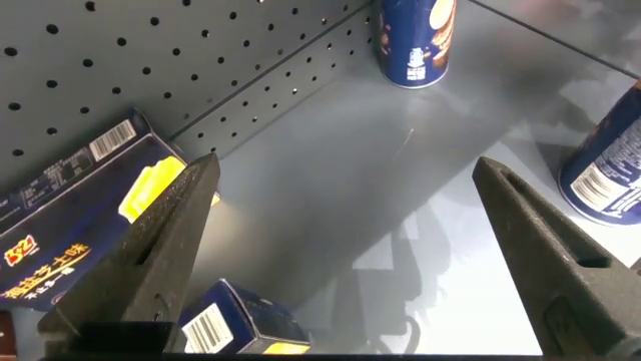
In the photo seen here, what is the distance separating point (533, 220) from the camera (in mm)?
90

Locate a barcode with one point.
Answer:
[112,140]

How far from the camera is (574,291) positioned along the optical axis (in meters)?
0.07

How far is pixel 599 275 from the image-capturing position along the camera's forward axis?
0.242 ft

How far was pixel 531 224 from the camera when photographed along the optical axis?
90 mm

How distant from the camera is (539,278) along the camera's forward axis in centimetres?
8.6
